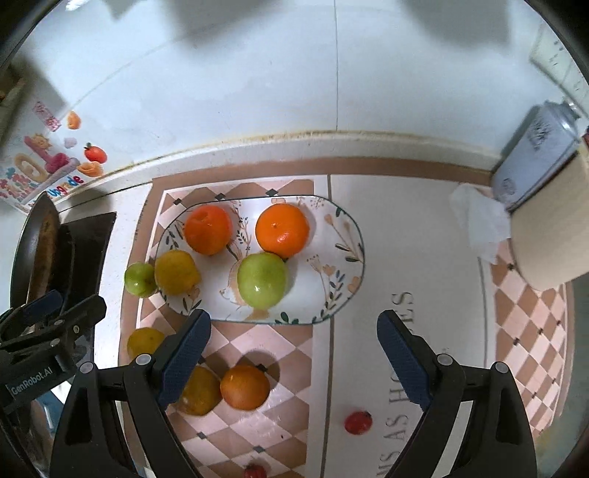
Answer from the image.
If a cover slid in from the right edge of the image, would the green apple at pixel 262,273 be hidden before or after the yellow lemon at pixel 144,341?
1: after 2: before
2
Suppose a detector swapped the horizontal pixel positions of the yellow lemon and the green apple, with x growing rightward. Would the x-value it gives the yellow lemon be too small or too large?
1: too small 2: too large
2
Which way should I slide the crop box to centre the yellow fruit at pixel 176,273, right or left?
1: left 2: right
1
